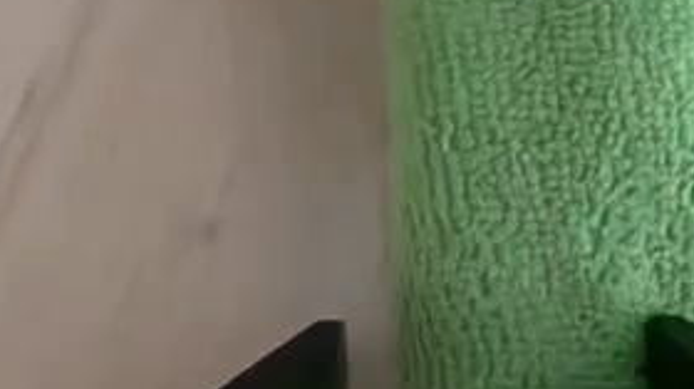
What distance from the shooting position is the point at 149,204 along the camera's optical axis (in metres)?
0.124

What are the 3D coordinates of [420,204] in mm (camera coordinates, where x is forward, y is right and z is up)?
(107, 10, -1)

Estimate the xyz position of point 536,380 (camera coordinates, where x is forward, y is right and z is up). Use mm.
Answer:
(100, 24, -24)

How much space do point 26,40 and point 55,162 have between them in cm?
2.1

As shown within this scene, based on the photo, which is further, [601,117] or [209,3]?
[209,3]

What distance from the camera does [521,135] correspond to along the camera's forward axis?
10.7cm

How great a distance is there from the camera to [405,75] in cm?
11.2

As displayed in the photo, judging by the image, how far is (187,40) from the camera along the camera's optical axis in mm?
131

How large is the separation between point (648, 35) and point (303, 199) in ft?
0.182

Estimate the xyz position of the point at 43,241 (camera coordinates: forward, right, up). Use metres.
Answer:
(0.123, -0.044, -0.007)

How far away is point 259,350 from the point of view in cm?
11.8

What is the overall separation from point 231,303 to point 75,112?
3.9 cm

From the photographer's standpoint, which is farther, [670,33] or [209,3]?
[209,3]

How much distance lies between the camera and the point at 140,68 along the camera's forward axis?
130 millimetres

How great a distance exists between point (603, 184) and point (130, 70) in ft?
0.245

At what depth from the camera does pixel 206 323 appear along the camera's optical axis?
0.119m

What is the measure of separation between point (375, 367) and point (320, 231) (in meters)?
0.022

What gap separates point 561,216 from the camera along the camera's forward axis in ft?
0.341

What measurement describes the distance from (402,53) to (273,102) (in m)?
0.025

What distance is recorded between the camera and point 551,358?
0.100m
